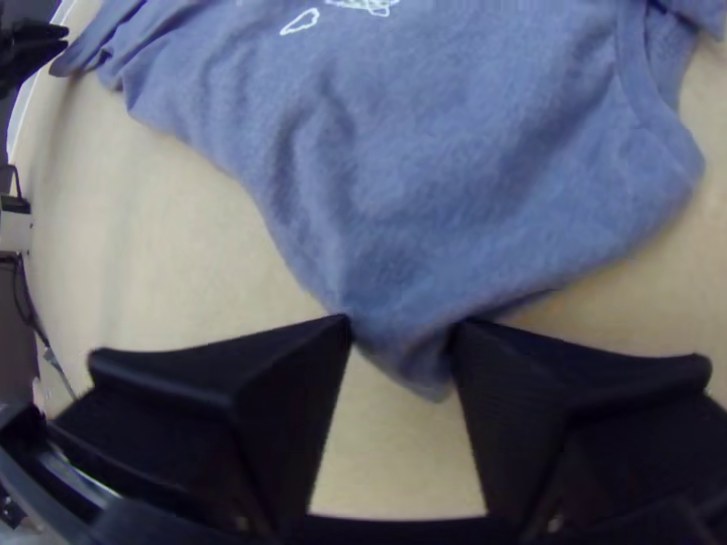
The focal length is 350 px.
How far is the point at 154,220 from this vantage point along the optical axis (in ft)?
0.599

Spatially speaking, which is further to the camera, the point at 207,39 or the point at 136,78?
the point at 136,78

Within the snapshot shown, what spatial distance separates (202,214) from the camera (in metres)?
0.166

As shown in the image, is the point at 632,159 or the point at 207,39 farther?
the point at 207,39

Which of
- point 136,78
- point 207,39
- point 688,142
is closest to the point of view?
point 688,142

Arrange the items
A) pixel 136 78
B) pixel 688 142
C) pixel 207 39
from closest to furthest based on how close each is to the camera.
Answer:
pixel 688 142 < pixel 207 39 < pixel 136 78

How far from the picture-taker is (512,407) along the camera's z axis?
0.061 metres

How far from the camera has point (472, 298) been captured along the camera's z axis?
105mm

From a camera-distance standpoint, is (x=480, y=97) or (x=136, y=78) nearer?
(x=480, y=97)

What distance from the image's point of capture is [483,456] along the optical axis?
78 mm

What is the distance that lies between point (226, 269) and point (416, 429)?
4.43 inches

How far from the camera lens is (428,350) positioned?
112 millimetres

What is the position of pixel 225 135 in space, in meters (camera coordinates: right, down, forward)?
(-0.058, -0.054, 0.127)

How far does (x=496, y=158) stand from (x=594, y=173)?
0.036m

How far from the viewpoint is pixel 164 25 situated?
0.550 ft

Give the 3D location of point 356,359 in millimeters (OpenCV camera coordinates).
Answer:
(-3, 36, 139)

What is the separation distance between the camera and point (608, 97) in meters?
0.092

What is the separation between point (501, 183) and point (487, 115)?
2.4 cm

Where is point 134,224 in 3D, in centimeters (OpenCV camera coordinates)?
(-15.2, -2.6, 19.2)

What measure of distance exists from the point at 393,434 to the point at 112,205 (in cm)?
23.8

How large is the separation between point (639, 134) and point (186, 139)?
0.634ft

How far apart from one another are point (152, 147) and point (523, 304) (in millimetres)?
225

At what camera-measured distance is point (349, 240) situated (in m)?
0.114
